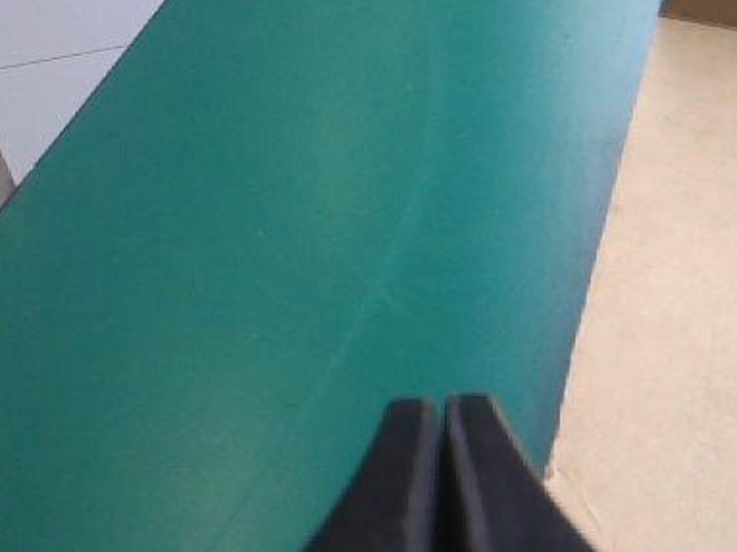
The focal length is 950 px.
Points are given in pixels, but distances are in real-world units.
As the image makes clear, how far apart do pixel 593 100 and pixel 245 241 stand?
0.189 m

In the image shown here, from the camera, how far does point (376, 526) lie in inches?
3.45

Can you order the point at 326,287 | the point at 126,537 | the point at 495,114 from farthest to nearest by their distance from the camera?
the point at 495,114 → the point at 326,287 → the point at 126,537

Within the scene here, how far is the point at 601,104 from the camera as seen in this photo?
46.6 centimetres

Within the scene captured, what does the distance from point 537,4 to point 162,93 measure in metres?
0.223

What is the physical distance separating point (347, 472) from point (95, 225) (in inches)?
7.41

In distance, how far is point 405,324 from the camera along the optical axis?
1.220 ft

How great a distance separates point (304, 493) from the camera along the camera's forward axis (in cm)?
32.1

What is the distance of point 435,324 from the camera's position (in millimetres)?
370

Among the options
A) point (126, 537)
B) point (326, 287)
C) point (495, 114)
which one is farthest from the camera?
point (495, 114)

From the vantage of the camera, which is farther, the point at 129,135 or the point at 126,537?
the point at 129,135

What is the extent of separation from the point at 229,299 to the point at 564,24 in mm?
265

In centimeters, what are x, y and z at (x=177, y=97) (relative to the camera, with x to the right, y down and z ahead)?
(-10.3, -9.8, 52.1)

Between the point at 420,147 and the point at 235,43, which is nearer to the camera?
the point at 420,147

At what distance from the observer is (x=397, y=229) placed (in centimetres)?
41.4

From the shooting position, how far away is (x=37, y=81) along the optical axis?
1.598m

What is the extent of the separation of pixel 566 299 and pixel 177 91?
0.263m

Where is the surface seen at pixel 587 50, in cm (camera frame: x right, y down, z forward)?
(12.0, -12.3, 50.7)

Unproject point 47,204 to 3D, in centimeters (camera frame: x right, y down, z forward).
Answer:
(-15.0, -3.4, 45.9)

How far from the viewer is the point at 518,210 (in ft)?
1.358

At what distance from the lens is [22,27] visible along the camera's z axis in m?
1.531

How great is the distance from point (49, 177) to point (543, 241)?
24.4 centimetres
